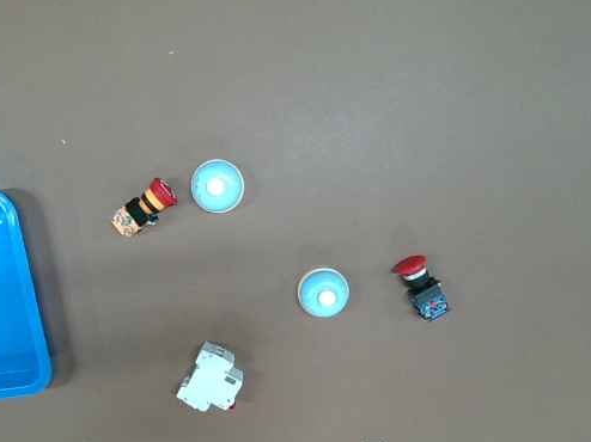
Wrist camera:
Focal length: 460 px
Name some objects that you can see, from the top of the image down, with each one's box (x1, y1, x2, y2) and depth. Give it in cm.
blue round cap: [191, 159, 244, 213], 53.4 cm
red and yellow toy figure: [111, 178, 177, 238], 54.9 cm
red and blue toy figure: [396, 256, 450, 321], 56.9 cm
blue round cap: [298, 268, 349, 318], 56.9 cm

